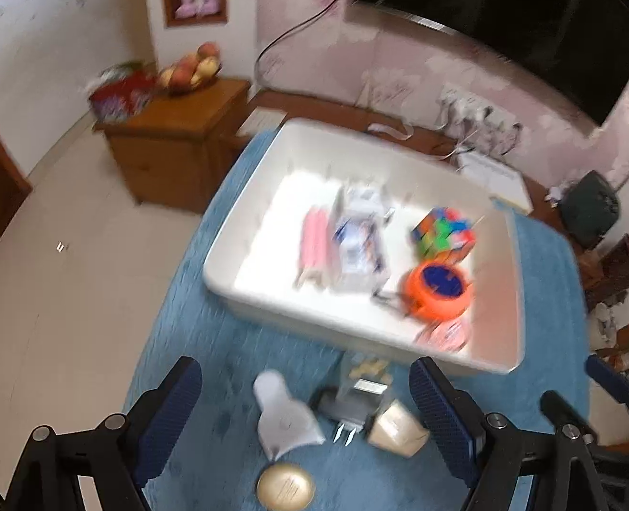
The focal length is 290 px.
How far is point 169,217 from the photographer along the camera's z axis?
3.806 feet

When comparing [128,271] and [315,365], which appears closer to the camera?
[315,365]

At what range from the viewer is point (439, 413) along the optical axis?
80 mm

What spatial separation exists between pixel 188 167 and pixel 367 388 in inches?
36.84

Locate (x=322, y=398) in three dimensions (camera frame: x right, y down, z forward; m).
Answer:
(0.009, 0.136, 0.256)

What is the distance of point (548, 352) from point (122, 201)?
160.0 centimetres

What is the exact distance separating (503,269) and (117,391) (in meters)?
1.13

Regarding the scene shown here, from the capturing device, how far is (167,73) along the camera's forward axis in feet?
2.56

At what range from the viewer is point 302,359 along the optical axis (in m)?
0.30

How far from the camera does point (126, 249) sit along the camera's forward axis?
1.06 meters

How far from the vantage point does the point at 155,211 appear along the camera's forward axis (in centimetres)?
117.1

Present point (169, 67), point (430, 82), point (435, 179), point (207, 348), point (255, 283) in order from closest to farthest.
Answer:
1. point (207, 348)
2. point (255, 283)
3. point (435, 179)
4. point (169, 67)
5. point (430, 82)

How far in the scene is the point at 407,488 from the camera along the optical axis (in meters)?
0.23

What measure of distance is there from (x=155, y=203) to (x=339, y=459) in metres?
1.26

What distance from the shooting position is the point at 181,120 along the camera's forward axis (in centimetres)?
78.2

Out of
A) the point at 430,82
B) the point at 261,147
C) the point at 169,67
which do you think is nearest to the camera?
the point at 261,147

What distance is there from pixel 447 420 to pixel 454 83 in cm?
119.4

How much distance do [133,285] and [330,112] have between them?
40.42 inches

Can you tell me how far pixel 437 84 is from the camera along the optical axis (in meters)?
0.92

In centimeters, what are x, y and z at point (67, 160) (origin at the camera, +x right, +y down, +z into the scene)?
(-158.0, -67.2, 132.3)

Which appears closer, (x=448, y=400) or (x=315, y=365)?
(x=448, y=400)

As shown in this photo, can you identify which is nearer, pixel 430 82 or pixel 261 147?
pixel 261 147

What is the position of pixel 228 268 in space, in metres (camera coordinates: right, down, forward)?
(-0.091, 0.013, 0.300)
